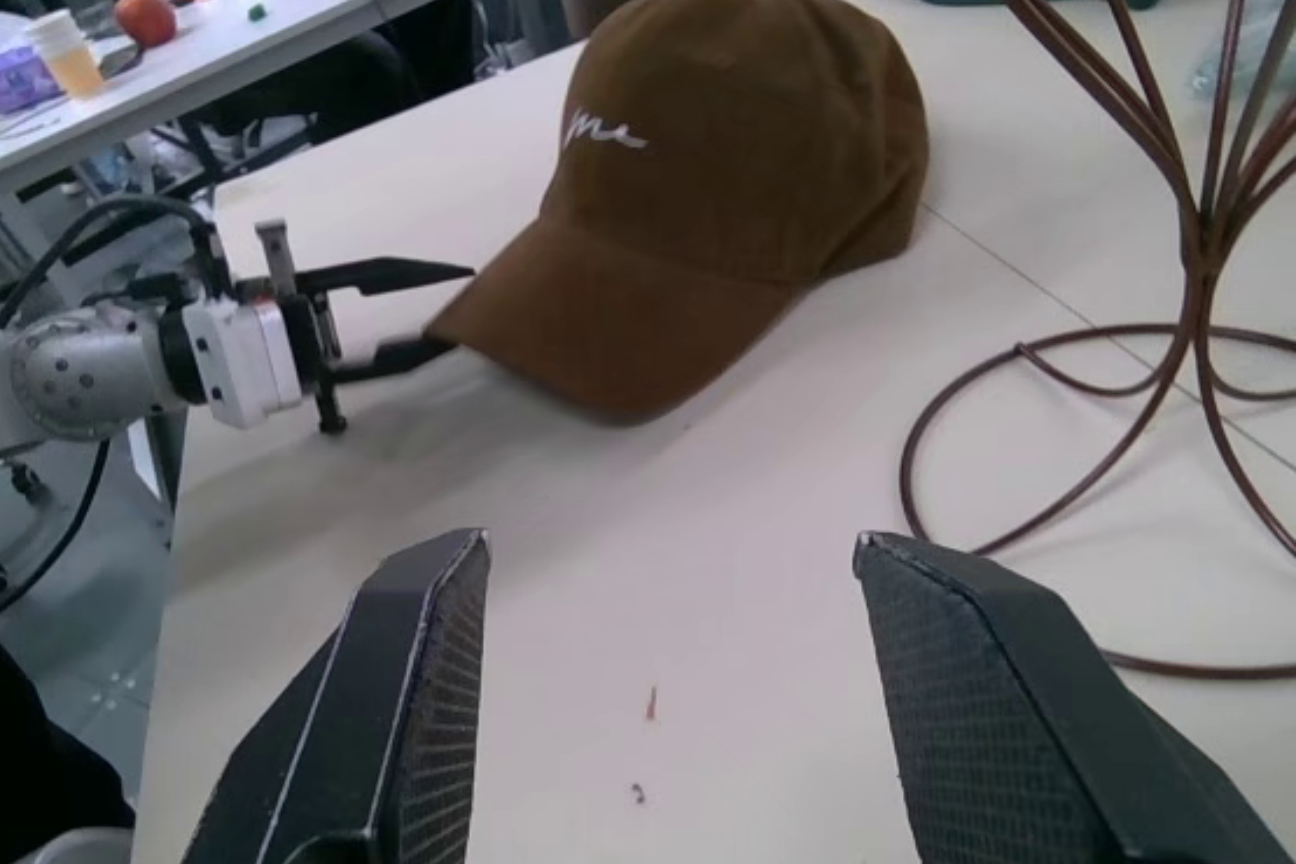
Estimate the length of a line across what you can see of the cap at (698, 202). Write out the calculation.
Real size ~ 15.0 cm
Edge pixels: (562, 126), (829, 276)
Size in the image = sqrt((829 - 562)**2 + (276 - 126)**2) = 306 px
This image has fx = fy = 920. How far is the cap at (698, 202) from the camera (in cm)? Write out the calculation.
Depth = focal length * real size / size in the image = 920 * 15.0 / 306 = 45.1 cm
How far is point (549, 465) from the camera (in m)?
0.410
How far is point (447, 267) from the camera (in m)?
0.471
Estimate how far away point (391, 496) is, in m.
0.426
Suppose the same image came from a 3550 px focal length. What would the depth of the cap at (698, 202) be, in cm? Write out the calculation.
Depth = focal length * real size / size in the image = 3550 * 15.0 / 306 = 174.0 cm
